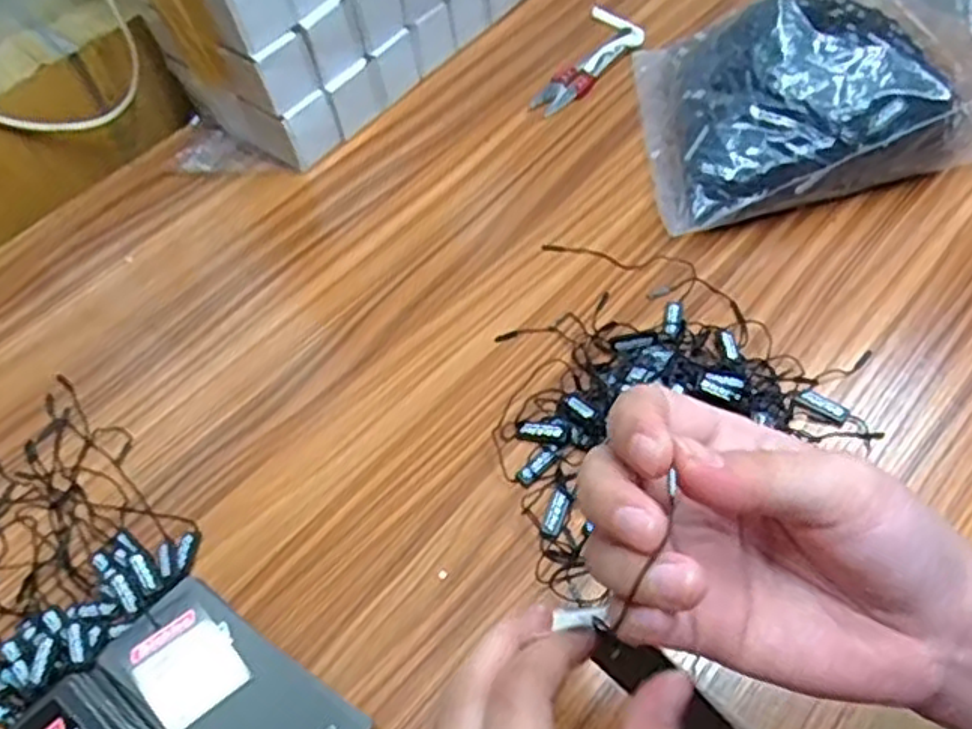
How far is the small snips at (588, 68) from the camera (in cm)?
59.8
